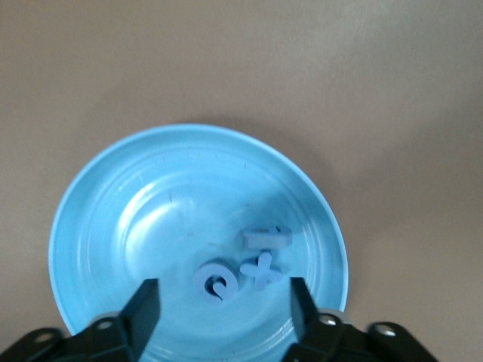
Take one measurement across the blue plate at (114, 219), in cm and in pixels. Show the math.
Real size ~ 19.1 cm
Edge pixels: (49, 243), (343, 243)
Size in pixels = 343 - 49 = 294 px
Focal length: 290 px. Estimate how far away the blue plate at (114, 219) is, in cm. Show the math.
Distance = focal length * real size / size in pixels = 290 * 19.1 / 294 = 18.8 cm
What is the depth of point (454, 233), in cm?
19.7
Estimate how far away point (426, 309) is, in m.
0.21
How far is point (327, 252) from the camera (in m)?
0.19
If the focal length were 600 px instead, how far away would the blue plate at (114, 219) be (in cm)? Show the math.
Distance = focal length * real size / size in pixels = 600 * 19.1 / 294 = 39.0 cm
